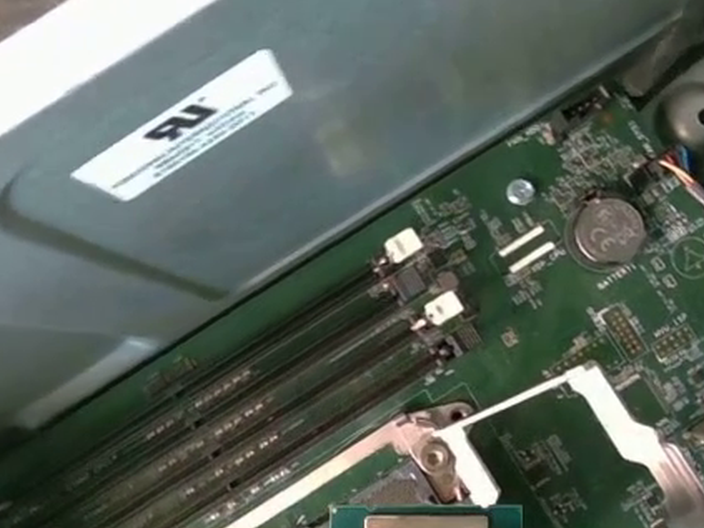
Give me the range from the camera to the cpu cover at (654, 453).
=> Approximately 13.2 centimetres.
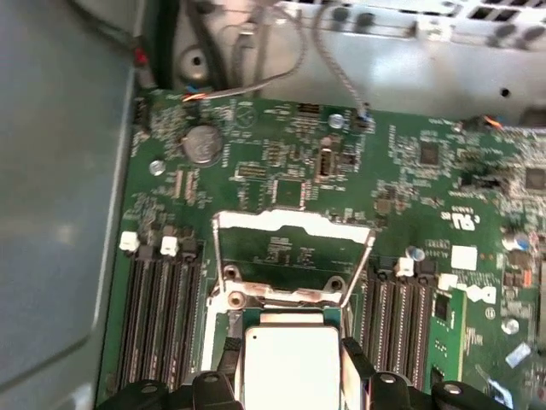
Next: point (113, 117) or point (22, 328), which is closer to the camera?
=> Point (22, 328) is closer.
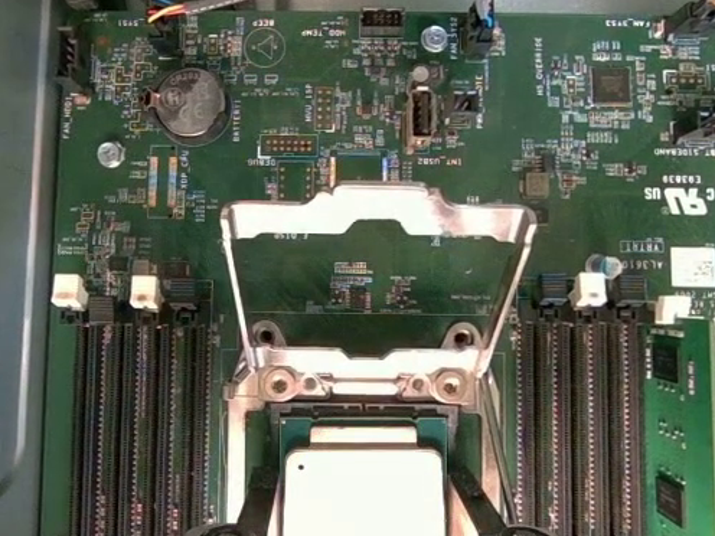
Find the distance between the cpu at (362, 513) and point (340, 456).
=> About 1.5 centimetres.
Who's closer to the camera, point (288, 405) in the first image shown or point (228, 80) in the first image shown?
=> It looks like point (228, 80) in the first image shown is nearer.
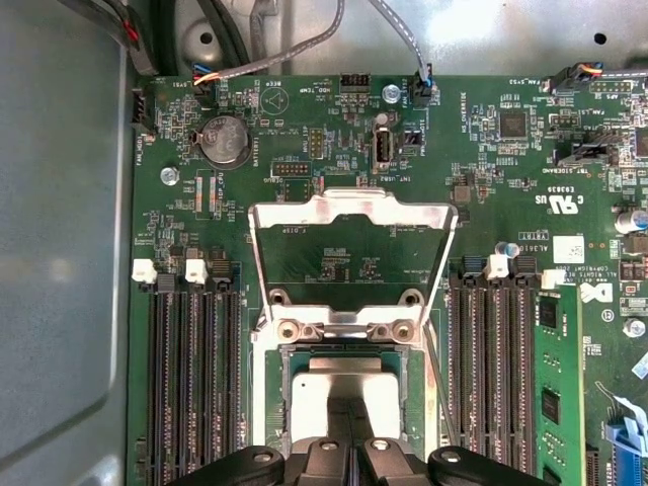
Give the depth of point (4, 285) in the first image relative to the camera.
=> Depth: 10.6 centimetres.
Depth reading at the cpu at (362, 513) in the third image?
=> Roughly 14.7 centimetres from the viewpoint.
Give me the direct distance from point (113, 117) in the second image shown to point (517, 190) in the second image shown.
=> Just about 21.6 centimetres.
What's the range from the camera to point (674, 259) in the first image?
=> It's roughly 19.3 centimetres from the lens.
